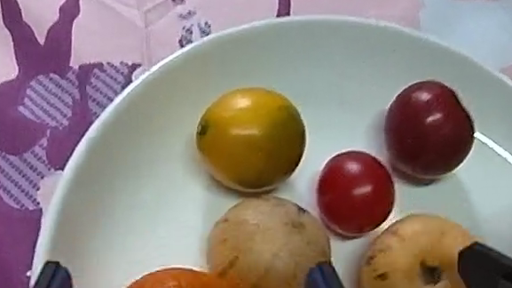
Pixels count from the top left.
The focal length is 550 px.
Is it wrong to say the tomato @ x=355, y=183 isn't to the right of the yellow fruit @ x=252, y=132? yes
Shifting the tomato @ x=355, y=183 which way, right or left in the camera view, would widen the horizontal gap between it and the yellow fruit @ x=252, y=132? right
